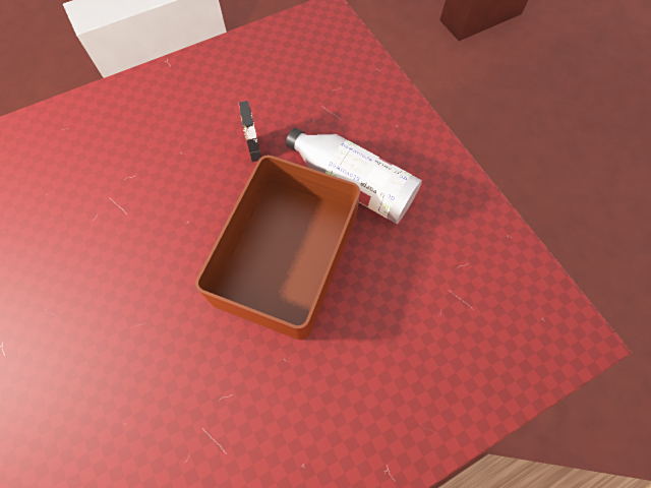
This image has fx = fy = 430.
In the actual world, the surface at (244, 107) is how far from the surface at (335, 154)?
14 cm
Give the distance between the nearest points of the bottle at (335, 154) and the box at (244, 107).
4 cm
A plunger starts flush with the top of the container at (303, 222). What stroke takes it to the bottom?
6 cm
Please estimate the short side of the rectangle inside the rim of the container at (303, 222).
13 cm
